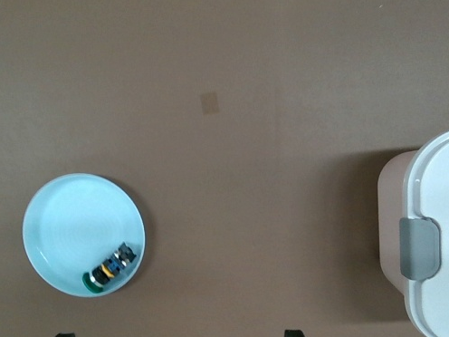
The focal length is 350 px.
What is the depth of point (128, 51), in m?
0.50
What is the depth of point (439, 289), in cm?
36.2
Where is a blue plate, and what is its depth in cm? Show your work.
Location: (80, 216)
Endpoints: (84, 174), (84, 296)
Span in pixels = 296 - 174 = 122 px
Physical span ~ 18.3 cm
Depth = focal length * physical span / span in pixels = 350 * 18.3 / 122 = 52.5 cm
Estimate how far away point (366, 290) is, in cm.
52.6
